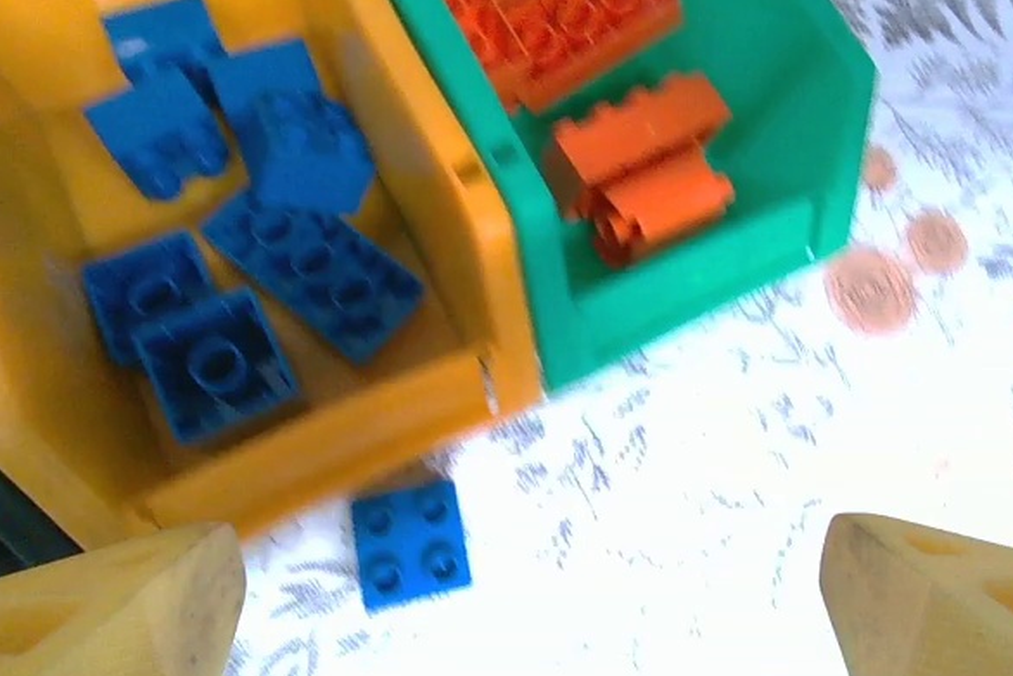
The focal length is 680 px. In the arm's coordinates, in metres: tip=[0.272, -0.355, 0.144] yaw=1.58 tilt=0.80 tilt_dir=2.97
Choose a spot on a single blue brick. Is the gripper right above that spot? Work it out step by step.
Single blue brick: pixel (410, 540)
Spot straight below the gripper: (462, 539)
Offset right in the image ~ -0.015 m
Offset up in the image ~ 0.000 m
Image right, in the arm's axes = (cos(yaw), sin(yaw)) = (cos(1.58), sin(1.58)) = (-0.009, 1.000)
Image up, in the arm's axes = (-sin(yaw), cos(yaw)) = (-1.000, -0.009)
Move = offset right * image right + offset up * image up = -0.015 * (-0.009, 1.000) + 0.000 * (-1.000, -0.009) = (0.000, -0.015) m
Goal = tip + move = (0.272, -0.355) + (0.000, -0.015) = (0.272, -0.370) m
Distance to move = sqrt(0.000**2 + (-0.015)**2) = 0.015 m
Lined up (within 0.02 m)? 0.015 < 0.02, so yes
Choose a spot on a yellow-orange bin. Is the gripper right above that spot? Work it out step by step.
Yellow-orange bin: pixel (426, 111)
Spot straight below the gripper: (462, 539)
Offset right in the image ~ -0.015 m
Offset up in the image ~ 0.103 m
Image right, in the arm's axes = (cos(yaw), sin(yaw)) = (cos(1.58), sin(1.58)) = (-0.009, 1.000)
Image up, in the arm's axes = (-sin(yaw), cos(yaw)) = (-1.000, -0.009)
Move = offset right * image right + offset up * image up = -0.015 * (-0.009, 1.000) + 0.103 * (-1.000, -0.009) = (-0.103, -0.016) m
Goal = tip + move = (0.272, -0.355) + (-0.103, -0.016) = (0.169, -0.371) m
Distance to move = sqrt((-0.103)**2 + (-0.016)**2) = 0.104 m
Lined up (within 0.02 m)? 0.104 >= 0.02, so no
